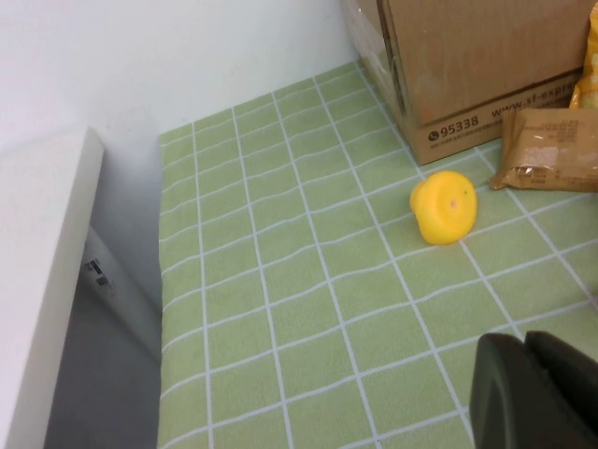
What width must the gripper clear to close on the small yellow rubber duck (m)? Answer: Just about 0.043 m.
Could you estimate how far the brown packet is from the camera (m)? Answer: About 0.393 m.
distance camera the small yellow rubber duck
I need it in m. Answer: Its depth is about 0.383 m.
